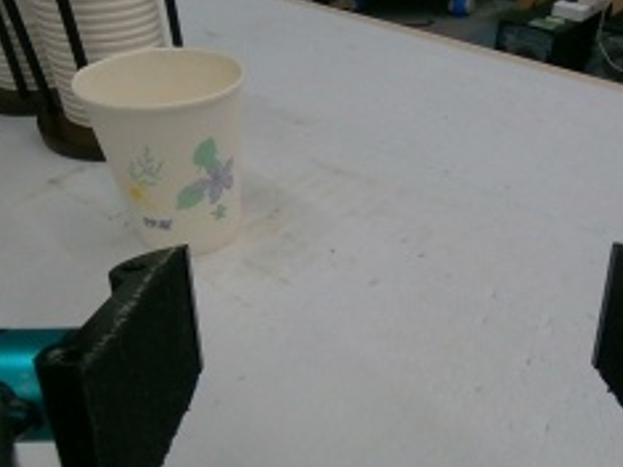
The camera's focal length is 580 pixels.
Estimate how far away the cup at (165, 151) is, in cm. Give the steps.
Actual span ≈ 5.9 cm
Edge pixels: (102, 151), (239, 151)
Span in pixels = 239 - 102 = 137 px
Depth = focal length × actual span / span in pixels = 580 × 5.9 / 137 = 25.0 cm
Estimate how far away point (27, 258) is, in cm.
28.4
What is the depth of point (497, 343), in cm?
24.5
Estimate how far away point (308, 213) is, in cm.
31.6
